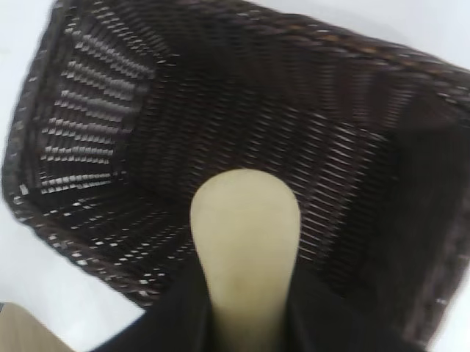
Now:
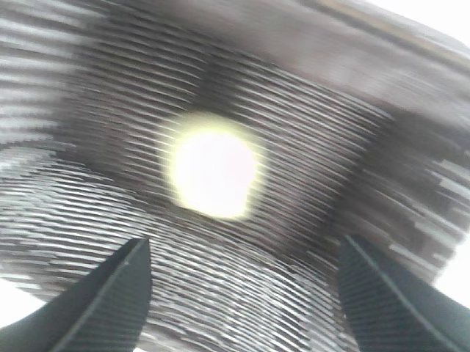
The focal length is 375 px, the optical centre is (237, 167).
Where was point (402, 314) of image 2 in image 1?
on the gripper
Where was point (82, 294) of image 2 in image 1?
on the gripper
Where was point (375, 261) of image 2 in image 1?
on the gripper
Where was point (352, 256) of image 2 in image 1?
on the gripper
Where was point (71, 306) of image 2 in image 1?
on the gripper
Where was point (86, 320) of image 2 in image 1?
on the gripper
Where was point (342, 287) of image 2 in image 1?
on the gripper
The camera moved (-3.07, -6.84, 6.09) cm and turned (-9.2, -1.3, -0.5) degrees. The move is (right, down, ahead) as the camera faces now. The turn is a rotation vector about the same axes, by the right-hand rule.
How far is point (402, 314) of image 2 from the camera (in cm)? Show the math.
Match in image 1: it moves with the camera, so can't triangulate
Depth by eye ≈ 7.9 cm
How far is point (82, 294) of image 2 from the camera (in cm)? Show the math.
Match in image 1: it moves with the camera, so can't triangulate
Depth by eye ≈ 8.5 cm
